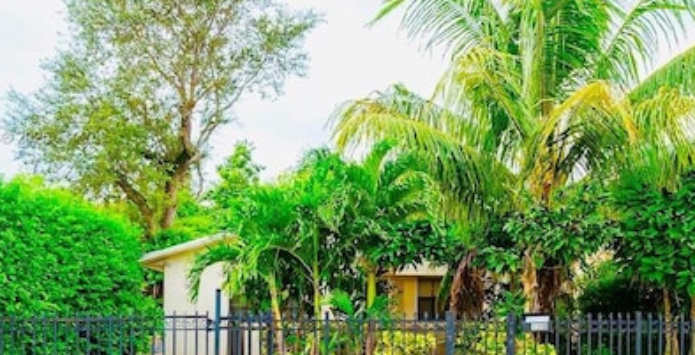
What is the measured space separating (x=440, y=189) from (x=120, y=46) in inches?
427

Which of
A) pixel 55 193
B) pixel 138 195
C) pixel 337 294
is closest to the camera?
pixel 337 294

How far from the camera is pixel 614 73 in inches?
339

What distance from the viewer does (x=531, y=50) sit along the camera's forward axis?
26.7 feet

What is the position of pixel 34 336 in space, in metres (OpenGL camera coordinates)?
(-2.48, -1.25, -7.44)

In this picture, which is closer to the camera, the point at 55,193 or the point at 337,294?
the point at 337,294

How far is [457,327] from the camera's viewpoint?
741 cm

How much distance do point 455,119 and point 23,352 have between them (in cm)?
409

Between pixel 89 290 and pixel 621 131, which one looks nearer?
pixel 621 131

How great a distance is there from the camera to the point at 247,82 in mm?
17326

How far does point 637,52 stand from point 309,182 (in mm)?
3455

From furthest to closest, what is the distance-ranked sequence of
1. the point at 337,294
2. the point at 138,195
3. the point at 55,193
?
the point at 138,195 → the point at 55,193 → the point at 337,294

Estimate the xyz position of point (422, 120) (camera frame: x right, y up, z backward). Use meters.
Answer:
(0.67, 0.51, -8.21)

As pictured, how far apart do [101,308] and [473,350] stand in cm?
407

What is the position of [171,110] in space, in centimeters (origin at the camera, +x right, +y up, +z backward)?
(-326, 125, -1717)

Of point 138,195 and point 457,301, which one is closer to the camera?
point 457,301

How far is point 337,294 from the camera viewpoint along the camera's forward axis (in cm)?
749

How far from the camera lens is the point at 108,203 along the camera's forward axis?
17.4 m

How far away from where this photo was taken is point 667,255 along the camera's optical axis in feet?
25.6

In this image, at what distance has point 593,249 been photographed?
7.53 m

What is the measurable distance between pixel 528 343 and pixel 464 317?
1168mm

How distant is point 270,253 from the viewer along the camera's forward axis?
308 inches

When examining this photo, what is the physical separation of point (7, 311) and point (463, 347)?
3.52 metres
